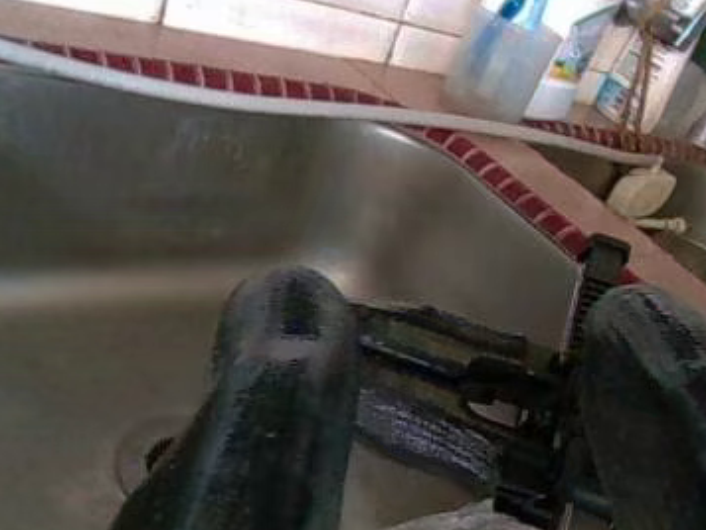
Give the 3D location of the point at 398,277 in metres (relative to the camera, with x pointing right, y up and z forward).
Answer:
(0.034, -0.009, 0.581)

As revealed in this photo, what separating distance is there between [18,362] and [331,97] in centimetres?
25.4

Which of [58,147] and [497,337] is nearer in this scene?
[497,337]

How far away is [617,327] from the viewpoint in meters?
0.089

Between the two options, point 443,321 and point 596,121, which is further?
point 596,121

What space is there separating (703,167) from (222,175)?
0.568m

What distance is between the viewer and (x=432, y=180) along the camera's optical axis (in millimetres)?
555

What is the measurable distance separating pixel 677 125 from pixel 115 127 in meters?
0.595

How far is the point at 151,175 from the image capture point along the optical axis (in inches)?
19.16

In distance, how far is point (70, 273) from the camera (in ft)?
1.619

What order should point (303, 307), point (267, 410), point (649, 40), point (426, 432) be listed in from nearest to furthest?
point (267, 410)
point (303, 307)
point (426, 432)
point (649, 40)

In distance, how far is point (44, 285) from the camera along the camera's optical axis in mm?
486

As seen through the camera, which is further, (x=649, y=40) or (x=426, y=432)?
(x=649, y=40)

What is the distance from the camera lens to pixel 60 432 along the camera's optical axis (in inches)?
16.64

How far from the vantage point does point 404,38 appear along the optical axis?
2.136 feet

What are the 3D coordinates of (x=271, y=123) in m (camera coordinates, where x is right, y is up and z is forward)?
(-0.050, 0.089, 0.510)

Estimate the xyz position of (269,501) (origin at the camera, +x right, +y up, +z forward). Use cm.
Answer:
(-0.6, -1.8, 6.1)

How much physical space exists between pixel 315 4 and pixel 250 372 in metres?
0.552

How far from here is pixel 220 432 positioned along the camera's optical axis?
0.067 meters

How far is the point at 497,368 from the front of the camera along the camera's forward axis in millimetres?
178

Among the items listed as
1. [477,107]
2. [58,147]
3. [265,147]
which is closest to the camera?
[58,147]

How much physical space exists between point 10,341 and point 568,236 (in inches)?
13.09

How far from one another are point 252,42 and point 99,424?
0.285m
